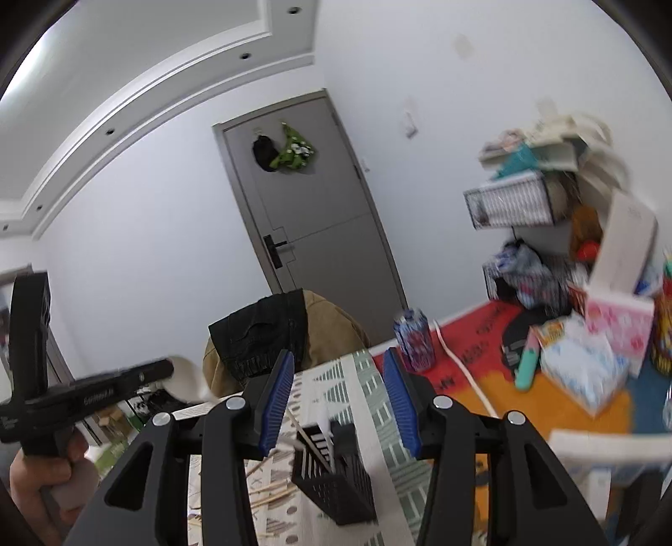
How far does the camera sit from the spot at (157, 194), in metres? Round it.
Its depth is about 1.50 m.

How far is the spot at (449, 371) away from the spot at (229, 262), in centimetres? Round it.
Roughly 162 cm in a straight line.

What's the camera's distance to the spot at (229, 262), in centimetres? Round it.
That's 169 cm.

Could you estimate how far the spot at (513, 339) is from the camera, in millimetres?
Estimated at 415 mm.

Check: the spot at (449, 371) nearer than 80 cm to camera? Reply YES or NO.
YES

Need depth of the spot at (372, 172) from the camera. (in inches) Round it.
Around 60 in.

